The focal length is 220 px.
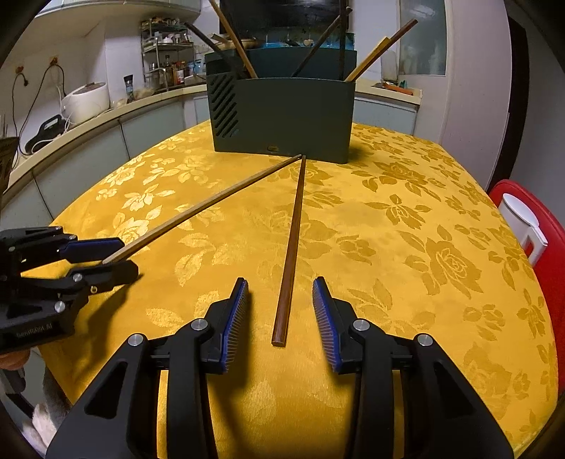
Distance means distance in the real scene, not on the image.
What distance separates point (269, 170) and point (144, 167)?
0.223 metres

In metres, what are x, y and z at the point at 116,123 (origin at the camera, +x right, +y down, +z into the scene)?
(-0.657, -0.433, 0.602)

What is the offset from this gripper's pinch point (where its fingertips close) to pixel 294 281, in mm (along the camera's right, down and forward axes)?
(8, -5, 8)

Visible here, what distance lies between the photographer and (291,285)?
13.5 cm

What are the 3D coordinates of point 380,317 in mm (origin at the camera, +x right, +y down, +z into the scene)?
(60, 51, 114)

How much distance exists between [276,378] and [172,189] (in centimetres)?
22.7

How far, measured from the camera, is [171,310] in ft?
0.387

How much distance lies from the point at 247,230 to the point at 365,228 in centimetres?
9.9

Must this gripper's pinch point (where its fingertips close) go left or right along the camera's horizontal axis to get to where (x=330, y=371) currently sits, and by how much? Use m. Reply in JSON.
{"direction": "right", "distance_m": 0.024}

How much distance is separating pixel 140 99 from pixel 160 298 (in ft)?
4.553

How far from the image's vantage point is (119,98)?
80.3 cm

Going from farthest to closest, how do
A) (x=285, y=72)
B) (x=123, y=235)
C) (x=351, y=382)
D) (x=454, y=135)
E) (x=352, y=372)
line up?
(x=454, y=135)
(x=285, y=72)
(x=123, y=235)
(x=351, y=382)
(x=352, y=372)

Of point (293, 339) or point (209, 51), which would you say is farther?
point (209, 51)

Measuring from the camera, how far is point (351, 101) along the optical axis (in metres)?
0.224

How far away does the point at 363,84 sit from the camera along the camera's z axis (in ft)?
3.518

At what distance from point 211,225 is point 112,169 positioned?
816 millimetres

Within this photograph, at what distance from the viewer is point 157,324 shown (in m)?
0.109

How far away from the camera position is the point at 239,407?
0.077 meters

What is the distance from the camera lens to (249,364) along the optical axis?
0.096 m

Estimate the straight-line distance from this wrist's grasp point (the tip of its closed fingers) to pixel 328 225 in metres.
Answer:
0.077

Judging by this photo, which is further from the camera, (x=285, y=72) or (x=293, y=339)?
(x=285, y=72)

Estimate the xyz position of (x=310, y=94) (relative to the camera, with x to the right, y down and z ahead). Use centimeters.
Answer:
(3.8, -17.1, 22.9)

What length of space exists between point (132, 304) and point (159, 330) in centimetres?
3.1

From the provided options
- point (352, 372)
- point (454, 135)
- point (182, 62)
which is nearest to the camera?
point (352, 372)

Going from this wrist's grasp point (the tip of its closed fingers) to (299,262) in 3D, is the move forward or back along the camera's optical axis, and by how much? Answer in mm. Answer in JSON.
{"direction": "forward", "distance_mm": 20}

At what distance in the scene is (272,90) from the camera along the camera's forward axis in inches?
9.38

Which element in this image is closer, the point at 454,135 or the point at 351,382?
the point at 351,382
